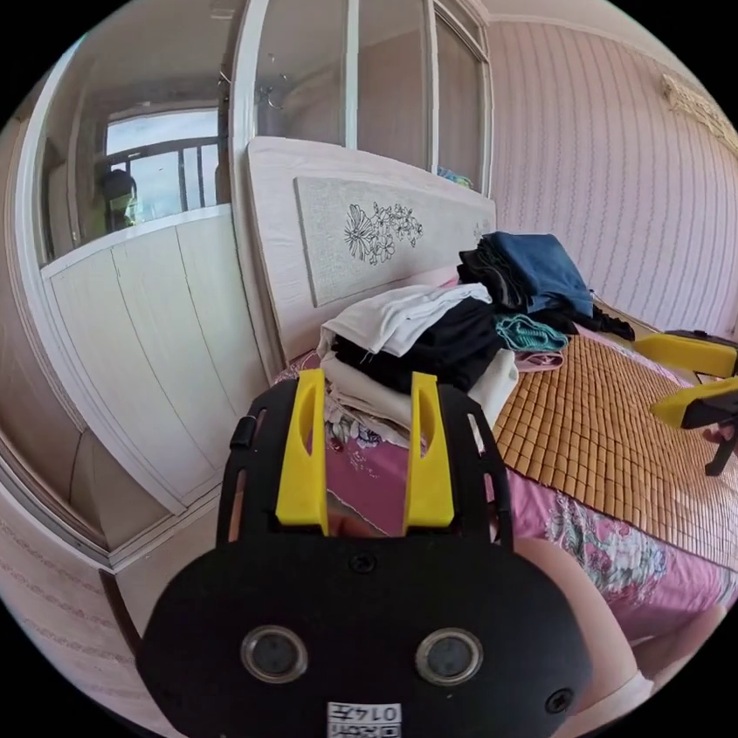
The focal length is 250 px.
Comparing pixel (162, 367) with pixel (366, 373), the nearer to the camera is pixel (366, 373).
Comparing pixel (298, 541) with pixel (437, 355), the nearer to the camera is pixel (298, 541).
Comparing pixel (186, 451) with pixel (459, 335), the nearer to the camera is pixel (459, 335).
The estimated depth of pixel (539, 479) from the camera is 35.2 centimeters.
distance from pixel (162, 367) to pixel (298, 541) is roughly 75.4 centimeters
